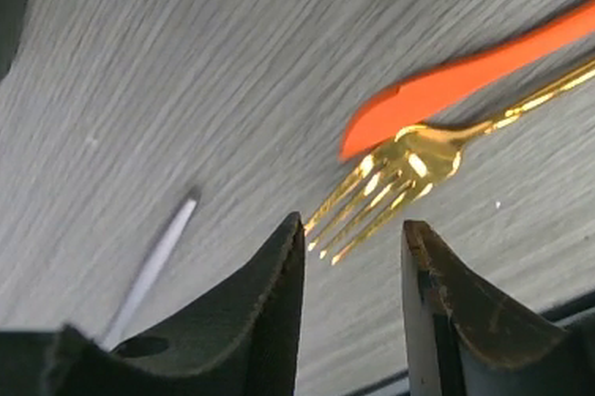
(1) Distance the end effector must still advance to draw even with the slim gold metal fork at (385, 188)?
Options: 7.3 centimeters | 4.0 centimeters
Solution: 4.0 centimeters
